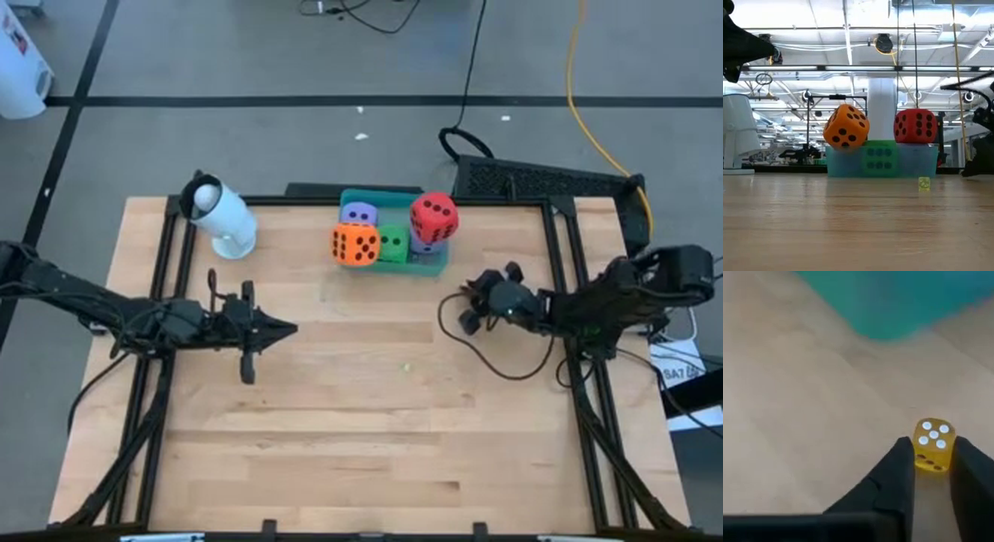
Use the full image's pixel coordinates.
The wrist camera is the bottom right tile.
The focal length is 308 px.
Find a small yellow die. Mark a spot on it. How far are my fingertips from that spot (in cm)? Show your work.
Where the fingertips would meet: pixel (929, 449), depth ≈ 10.9 cm
Small yellow die: pixel (932, 444), depth ≈ 10.0 cm
Forward = object depth - fingertip depth = 10.0 - 10.9 = -0.9 cm
Right of the fingertips ≈ 0.0 cm
Down from the fingertips ≈ -0.3 cm
Distance = √(forward² + right² + down²) = √((-0.9)² + 0.0² + (-0.3)²) = 0.9 cm
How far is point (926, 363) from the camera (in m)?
0.145
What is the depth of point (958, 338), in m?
0.157
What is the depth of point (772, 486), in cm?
10.4
